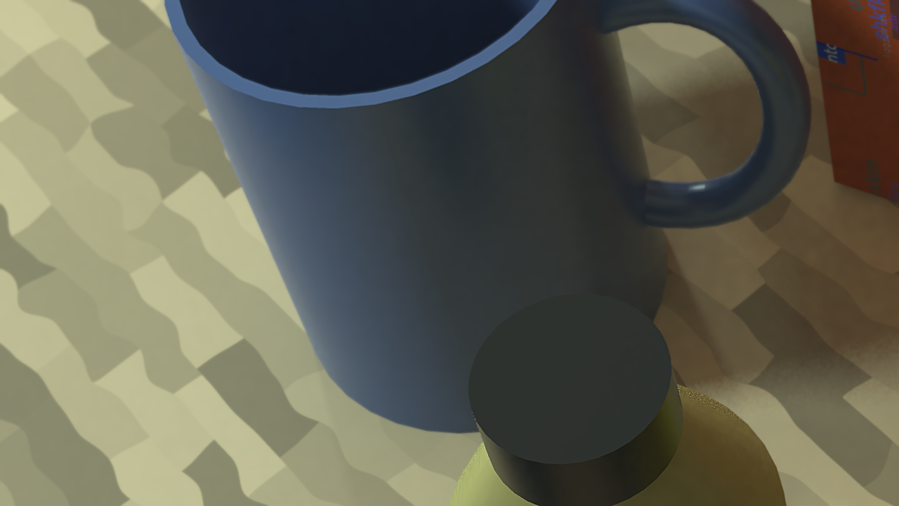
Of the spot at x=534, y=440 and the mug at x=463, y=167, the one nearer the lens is the spot at x=534, y=440.
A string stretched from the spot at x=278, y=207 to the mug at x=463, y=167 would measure 4.3 centimeters.
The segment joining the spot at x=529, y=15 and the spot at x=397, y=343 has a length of 8.6 centimeters.
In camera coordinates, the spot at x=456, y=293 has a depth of 45.8 centimeters.
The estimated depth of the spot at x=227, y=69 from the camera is 42.7 centimeters.
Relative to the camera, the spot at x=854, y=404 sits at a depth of 48.1 centimeters.
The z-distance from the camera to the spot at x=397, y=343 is 47.4 centimeters.
